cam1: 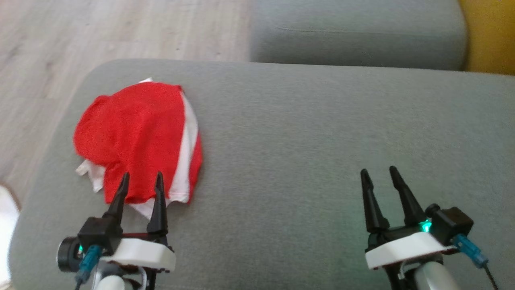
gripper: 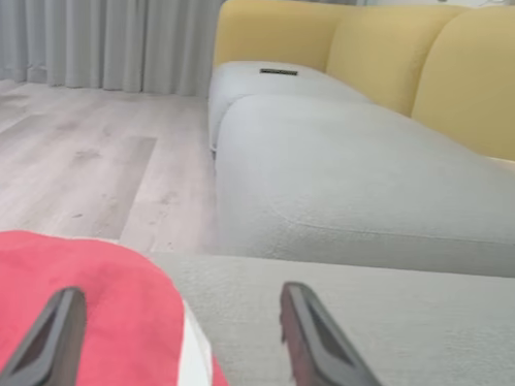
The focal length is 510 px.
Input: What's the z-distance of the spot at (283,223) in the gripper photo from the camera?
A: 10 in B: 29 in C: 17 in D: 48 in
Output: B
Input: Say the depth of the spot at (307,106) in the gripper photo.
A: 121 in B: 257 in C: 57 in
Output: C
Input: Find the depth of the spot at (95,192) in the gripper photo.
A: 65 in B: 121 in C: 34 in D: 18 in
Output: A
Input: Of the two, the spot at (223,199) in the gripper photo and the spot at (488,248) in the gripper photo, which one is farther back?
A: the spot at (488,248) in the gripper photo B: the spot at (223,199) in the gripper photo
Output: B
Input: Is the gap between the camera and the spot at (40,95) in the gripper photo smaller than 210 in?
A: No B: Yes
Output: B
